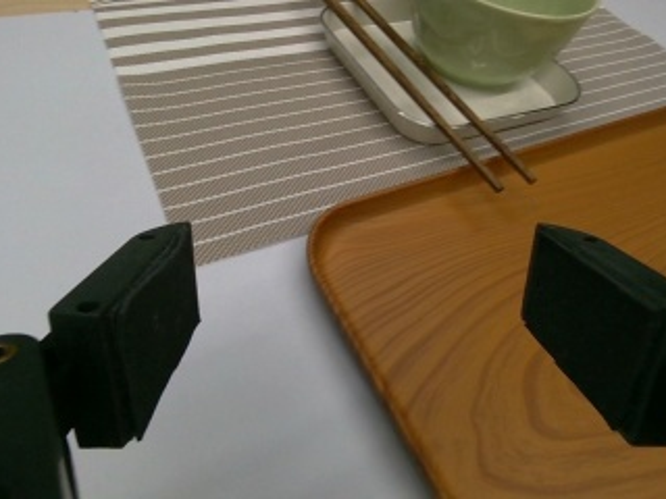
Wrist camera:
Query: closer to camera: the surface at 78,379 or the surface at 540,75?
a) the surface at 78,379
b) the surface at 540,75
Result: a) the surface at 78,379
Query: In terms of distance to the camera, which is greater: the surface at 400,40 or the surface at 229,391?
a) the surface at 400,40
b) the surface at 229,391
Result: a) the surface at 400,40
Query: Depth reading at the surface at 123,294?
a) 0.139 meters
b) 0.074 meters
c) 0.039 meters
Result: b) 0.074 meters
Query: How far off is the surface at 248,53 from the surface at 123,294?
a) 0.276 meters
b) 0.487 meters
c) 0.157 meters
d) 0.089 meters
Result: a) 0.276 meters
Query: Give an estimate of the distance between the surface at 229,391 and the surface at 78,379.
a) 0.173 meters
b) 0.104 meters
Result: b) 0.104 meters
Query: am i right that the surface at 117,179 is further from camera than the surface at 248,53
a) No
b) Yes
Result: a) No
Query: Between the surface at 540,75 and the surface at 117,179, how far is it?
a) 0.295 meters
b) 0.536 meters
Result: a) 0.295 meters
